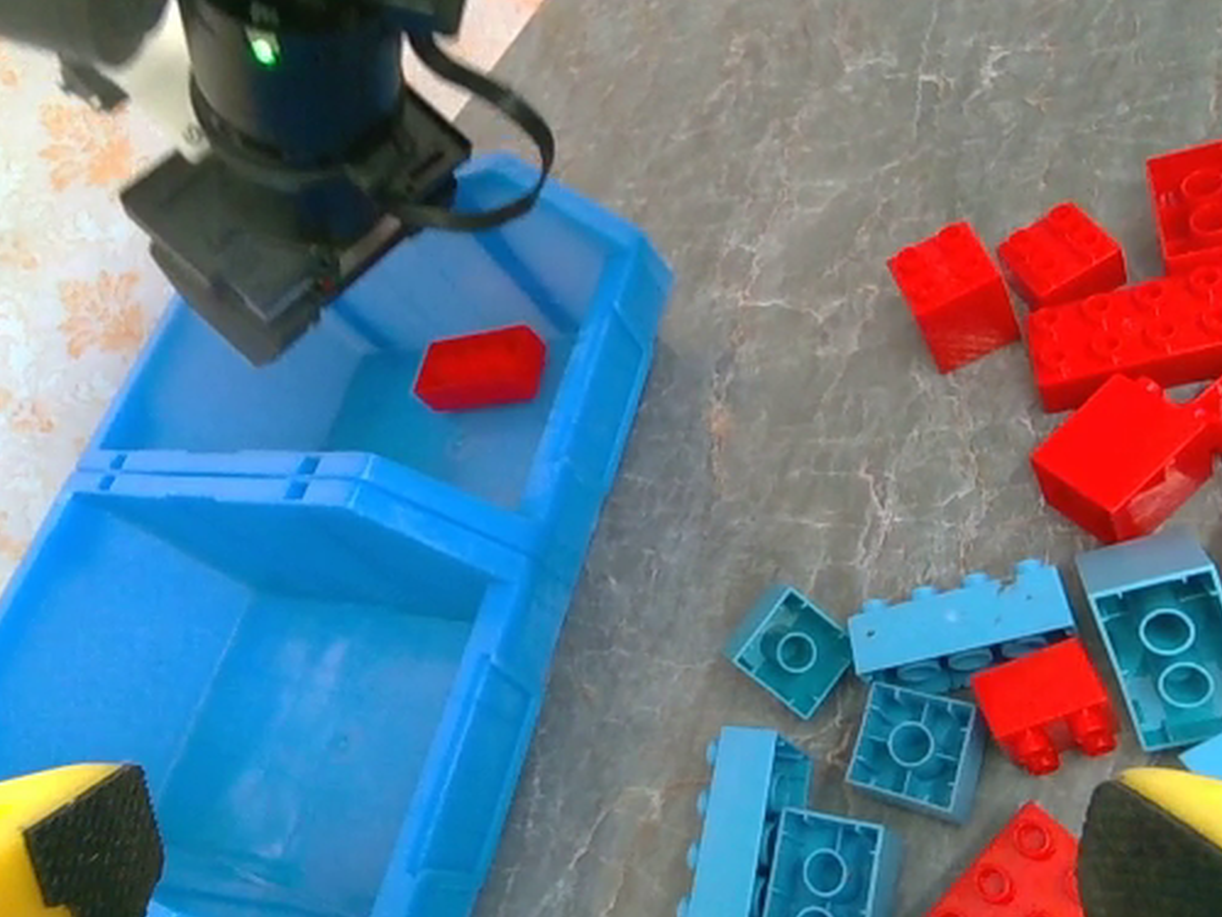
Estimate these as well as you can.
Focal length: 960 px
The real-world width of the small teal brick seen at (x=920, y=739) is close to 1.4 inches.
